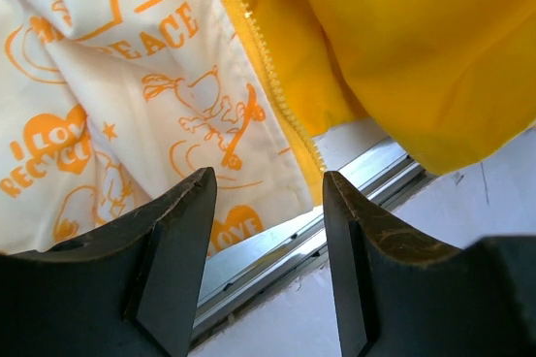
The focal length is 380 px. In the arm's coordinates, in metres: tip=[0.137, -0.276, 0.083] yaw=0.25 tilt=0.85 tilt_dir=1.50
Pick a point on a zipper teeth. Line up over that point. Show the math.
Zipper teeth: pixel (279, 98)
Spot straight below the gripper: (252, 168)
Error right in the picture ≈ 0.010 m
Error up in the picture ≈ 0.031 m
Picture right, in the arm's axes = (cos(yaw), sin(yaw)) = (cos(0.25), sin(0.25)) = (0.969, 0.247)
Picture up, in the arm's axes = (-sin(yaw), cos(yaw)) = (-0.247, 0.969)
Move = error right * picture right + error up * picture up = 0.010 * (0.969, 0.247) + 0.031 * (-0.247, 0.969) = (0.002, 0.033) m
Goal = tip + move = (0.137, -0.276) + (0.002, 0.033) = (0.139, -0.243) m
Length of the move = sqrt(0.002^2 + 0.033^2) = 0.033 m
Lined up to begin with (within 0.02 m)? 0.033 >= 0.02, so no
